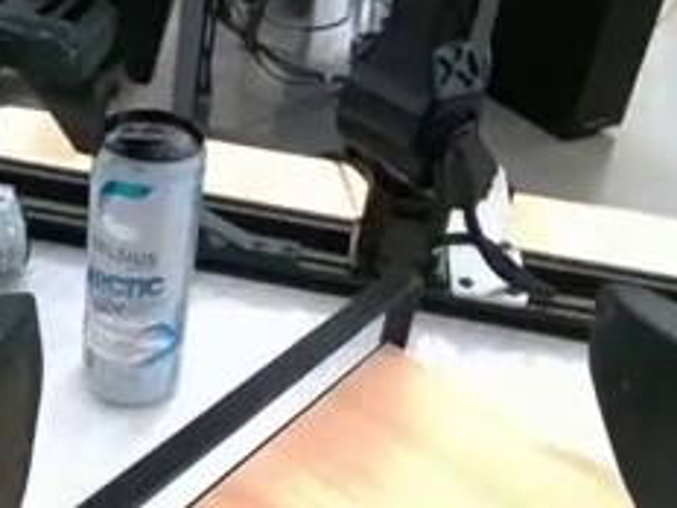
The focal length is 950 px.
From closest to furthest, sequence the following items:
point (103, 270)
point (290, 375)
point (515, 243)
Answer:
point (290, 375), point (103, 270), point (515, 243)

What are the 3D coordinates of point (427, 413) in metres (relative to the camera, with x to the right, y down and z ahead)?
(0.029, 0.054, 0.338)

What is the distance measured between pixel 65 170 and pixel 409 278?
0.398 meters

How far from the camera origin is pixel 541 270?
26.74 inches

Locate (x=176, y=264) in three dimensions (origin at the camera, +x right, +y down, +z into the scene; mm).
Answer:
(-84, 5, 480)

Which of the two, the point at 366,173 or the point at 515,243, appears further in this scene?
the point at 515,243

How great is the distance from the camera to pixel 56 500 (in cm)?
46.3

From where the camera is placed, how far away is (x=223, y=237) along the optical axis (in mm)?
625

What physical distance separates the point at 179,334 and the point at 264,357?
3.04 inches

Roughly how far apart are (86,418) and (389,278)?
0.240 metres

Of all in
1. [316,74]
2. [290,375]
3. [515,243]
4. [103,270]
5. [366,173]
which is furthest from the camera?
[316,74]

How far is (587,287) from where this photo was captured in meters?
0.677

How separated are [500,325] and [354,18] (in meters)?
2.453

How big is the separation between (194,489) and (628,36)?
2663 mm

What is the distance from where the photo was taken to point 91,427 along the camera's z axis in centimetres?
50.6

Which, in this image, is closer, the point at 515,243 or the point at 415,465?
the point at 415,465

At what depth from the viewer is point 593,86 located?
277.1cm

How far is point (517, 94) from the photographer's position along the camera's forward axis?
9.615 feet

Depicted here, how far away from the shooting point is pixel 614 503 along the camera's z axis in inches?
12.70

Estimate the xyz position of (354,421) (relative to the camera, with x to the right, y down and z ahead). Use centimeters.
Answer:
(0.4, 5.6, 32.9)

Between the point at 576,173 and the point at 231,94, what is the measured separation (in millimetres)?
975

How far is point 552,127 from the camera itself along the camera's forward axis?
9.423 ft
